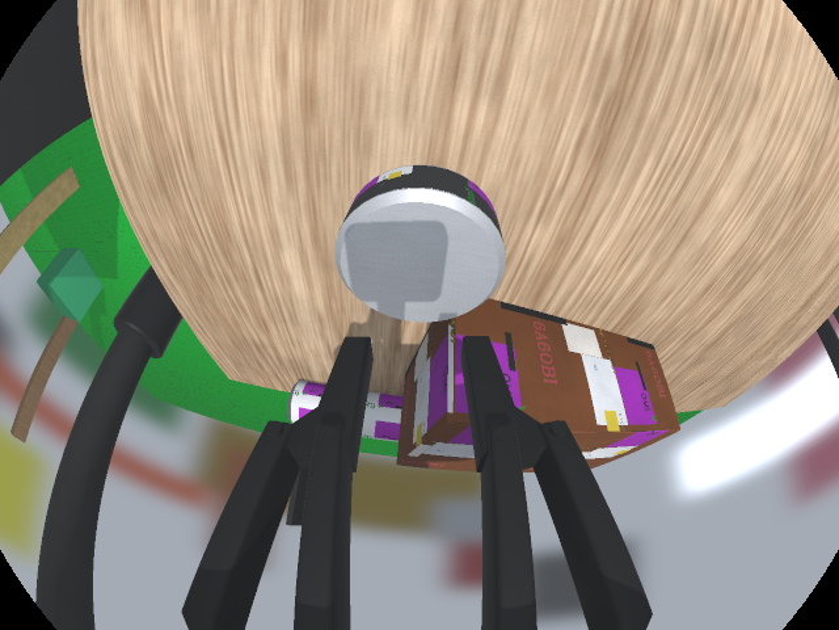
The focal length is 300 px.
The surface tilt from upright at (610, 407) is 0°.
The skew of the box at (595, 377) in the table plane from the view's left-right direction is 15°.
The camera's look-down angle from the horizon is 40°.
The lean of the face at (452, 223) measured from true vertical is 90°.
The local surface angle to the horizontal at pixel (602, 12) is 0°.
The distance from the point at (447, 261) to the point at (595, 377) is 14.1cm.
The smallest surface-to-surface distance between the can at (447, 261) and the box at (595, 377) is 0.5cm.
